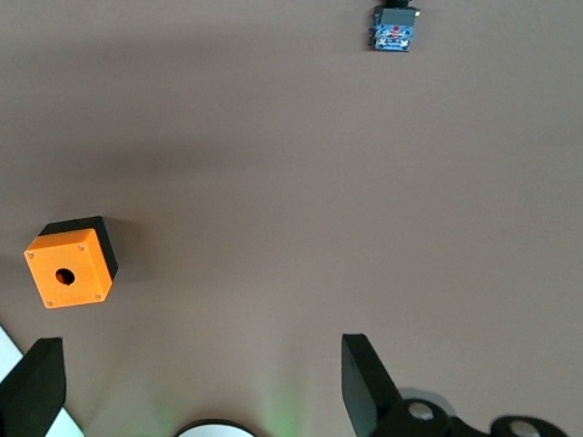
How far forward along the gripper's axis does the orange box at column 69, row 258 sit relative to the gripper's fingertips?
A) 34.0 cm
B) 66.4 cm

A

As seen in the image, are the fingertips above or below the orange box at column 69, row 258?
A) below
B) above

A

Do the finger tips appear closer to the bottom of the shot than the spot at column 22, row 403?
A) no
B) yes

A

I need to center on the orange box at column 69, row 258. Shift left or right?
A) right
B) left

B

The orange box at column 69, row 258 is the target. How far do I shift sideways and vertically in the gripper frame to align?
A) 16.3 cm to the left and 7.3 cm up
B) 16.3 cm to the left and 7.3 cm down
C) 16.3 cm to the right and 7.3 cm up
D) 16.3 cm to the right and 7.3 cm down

B

